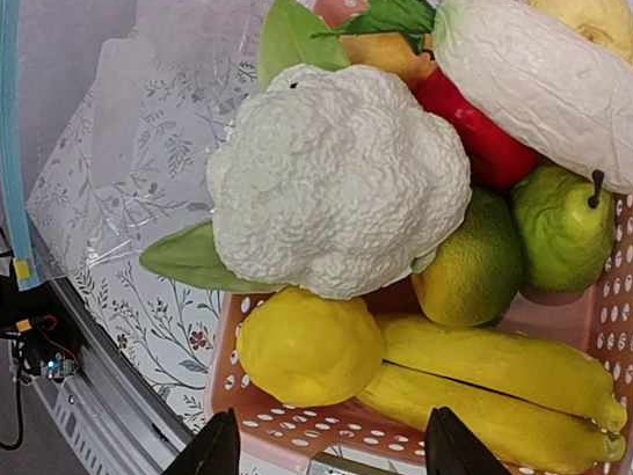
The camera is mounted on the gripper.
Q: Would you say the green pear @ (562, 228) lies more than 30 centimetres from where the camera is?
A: No
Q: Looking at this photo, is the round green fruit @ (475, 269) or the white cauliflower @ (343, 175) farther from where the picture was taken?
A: The round green fruit
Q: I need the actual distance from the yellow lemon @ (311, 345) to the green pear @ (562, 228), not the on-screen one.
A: About 12.3 centimetres
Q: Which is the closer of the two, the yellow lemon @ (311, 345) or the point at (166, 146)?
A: The yellow lemon @ (311, 345)
